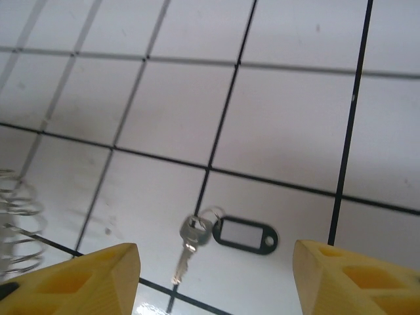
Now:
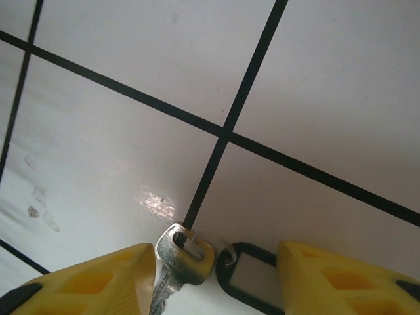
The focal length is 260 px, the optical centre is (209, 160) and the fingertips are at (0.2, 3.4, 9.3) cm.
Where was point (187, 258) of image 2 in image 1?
[197, 232]
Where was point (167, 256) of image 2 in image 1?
[186, 234]
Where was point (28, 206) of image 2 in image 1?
[105, 228]
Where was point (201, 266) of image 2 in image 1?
[205, 234]
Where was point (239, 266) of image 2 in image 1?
[224, 227]
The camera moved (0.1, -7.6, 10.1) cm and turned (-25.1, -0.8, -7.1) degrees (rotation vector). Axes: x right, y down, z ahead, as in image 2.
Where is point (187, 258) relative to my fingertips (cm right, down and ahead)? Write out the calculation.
In image 1: (197, 232)
Lens distortion: small
Without the rotation = (197, 232) rotated by (25.1, 0.8, 7.1) degrees = (199, 114)
Shift in y = 114 - 258 = -144 px
Pixels from centre = 114 - 160 = -46 px
Depth = (focal length * move down - pixels from centre * move ahead) / shift = (260 * (-7.6) - (-46) * 10.1) / (-144) = (-1976 - (-464.6)) / (-144) = -1511.4 / (-144) = 10.5 cm
Right of the camera = (x - centre x) * depth / focal length = (187 - 209) * 10.5 / 260 = -0.9 cm
Down from the camera = (y - centre y) * depth / focal length = (258 - 160) * 10.5 / 260 = 4.0 cm
From the fingertips = (right, down, depth) - fingertips = (-0.9, 4.0, 10.5) - (0.2, 3.4, 9.3) = (-1.1, 0.6, 1.2) cm
Between the fingers? maybe
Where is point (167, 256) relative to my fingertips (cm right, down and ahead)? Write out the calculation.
In image 1: (186, 234)
Lens distortion: small
Without the rotation = (186, 234) rotated by (25.1, 0.8, 7.1) degrees = (188, 115)
Shift in y = 115 - 256 = -141 px
Pixels from centre = 115 - 160 = -45 px
Depth = (focal length * move down - pixels from centre * move ahead) / shift = (260 * (-7.6) - (-45) * 10.1) / (-141) = (-1976 - (-454.5)) / (-141) = -1521.5 / (-141) = 10.8 cm
Right of the camera = (x - centre x) * depth / focal length = (167 - 209) * 10.8 / 260 = -1.7 cm
Down from the camera = (y - centre y) * depth / focal length = (256 - 160) * 10.8 / 260 = 4.0 cm
From the fingertips = (right, down, depth) - fingertips = (-1.7, 4.0, 10.8) - (0.2, 3.4, 9.3) = (-1.9, 0.6, 1.5) cm
Between the fingers? maybe
